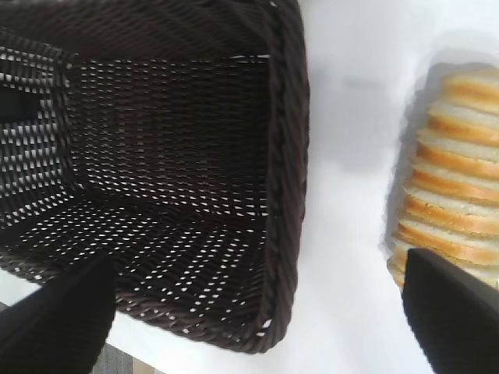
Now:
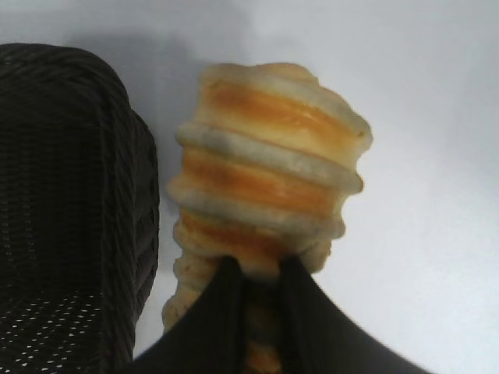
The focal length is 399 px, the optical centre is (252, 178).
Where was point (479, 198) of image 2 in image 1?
out of view
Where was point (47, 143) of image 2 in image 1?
[221, 66]
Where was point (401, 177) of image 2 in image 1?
out of view
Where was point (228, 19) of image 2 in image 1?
out of view
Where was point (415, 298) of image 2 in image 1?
out of view
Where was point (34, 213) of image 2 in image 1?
[211, 135]
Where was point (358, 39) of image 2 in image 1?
out of view
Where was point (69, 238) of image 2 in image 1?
[241, 159]
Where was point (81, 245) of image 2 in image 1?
[253, 167]
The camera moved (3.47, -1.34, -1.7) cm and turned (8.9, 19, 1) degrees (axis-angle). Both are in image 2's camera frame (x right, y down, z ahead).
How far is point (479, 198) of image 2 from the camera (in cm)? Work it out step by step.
In image 1: out of view, so can't triangulate
Depth by eye ≈ 31.8 cm
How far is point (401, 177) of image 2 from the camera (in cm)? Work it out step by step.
In image 1: out of view, so can't triangulate
Depth by eye ≈ 32.8 cm
